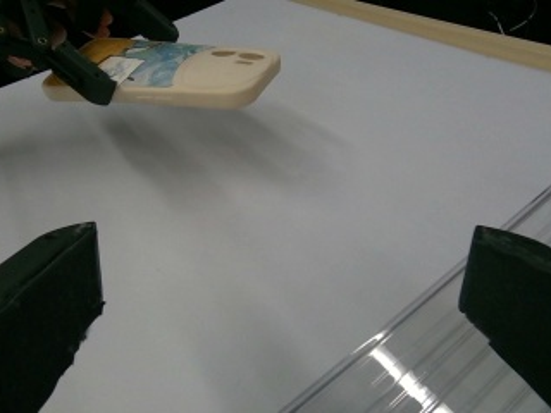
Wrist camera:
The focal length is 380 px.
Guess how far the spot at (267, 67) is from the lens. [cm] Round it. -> approximately 24 cm
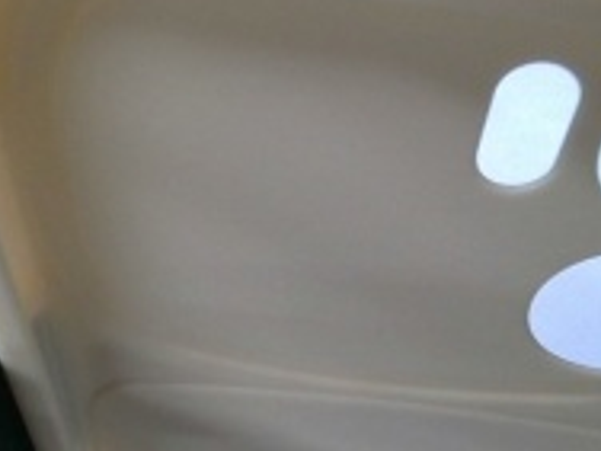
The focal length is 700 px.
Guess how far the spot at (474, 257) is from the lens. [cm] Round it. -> approximately 7 cm
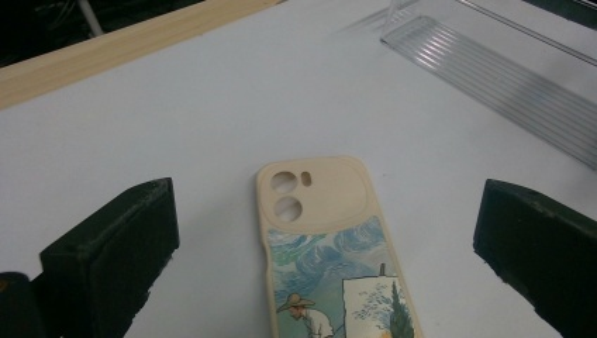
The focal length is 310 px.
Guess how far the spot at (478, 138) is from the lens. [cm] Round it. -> approximately 27 cm
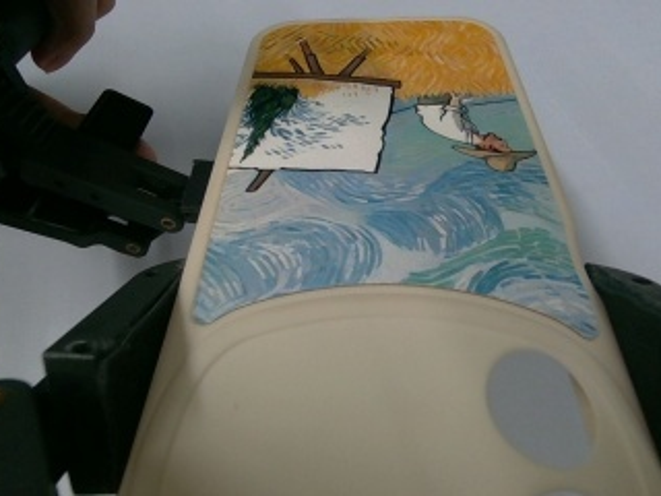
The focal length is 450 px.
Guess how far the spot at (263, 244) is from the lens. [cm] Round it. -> approximately 8 cm
